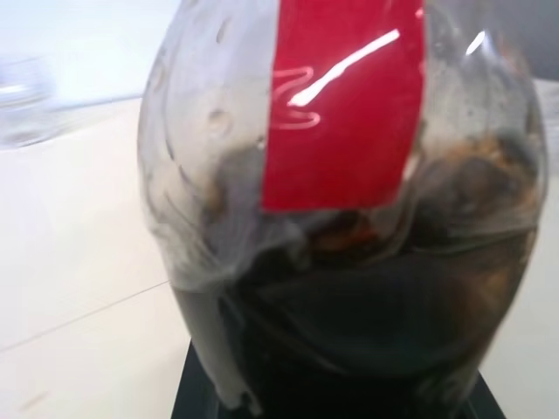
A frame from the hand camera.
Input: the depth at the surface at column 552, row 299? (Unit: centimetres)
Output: about 19.4 centimetres
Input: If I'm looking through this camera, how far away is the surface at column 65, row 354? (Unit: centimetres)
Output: about 17.0 centimetres
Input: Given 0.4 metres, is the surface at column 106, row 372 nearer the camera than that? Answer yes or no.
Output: yes
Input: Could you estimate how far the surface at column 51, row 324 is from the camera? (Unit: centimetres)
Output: about 18.5 centimetres
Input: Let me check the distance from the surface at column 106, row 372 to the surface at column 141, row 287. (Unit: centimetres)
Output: about 5.3 centimetres
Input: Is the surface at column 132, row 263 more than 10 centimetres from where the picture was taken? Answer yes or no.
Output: yes
